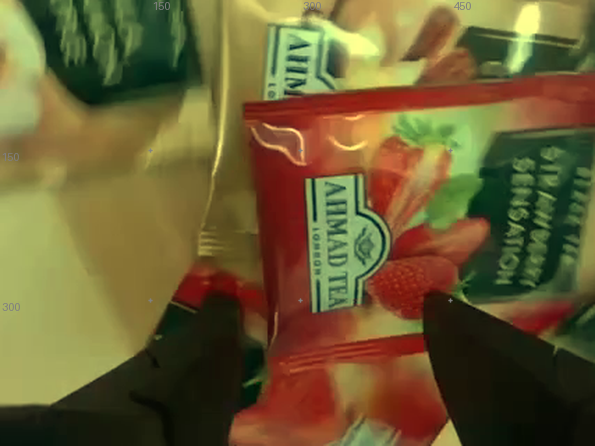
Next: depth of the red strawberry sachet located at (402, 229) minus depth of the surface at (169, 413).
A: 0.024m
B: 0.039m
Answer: B
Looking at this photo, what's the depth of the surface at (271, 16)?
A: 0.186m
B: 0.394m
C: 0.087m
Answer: C
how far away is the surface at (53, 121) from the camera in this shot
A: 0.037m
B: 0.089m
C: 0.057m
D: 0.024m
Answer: B
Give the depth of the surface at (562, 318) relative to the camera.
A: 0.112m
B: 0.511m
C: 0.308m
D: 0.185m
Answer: A
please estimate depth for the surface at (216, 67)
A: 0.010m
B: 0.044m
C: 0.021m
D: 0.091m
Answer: D
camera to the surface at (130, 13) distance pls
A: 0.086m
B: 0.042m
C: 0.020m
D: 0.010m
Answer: A
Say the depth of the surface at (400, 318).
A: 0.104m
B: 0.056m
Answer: A
